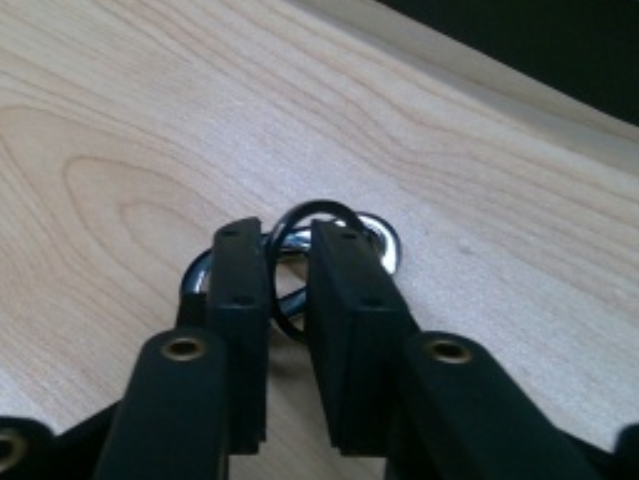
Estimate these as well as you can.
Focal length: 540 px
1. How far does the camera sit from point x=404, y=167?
0.136 m
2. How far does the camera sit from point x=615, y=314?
0.122 m
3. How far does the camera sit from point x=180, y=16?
0.156 m
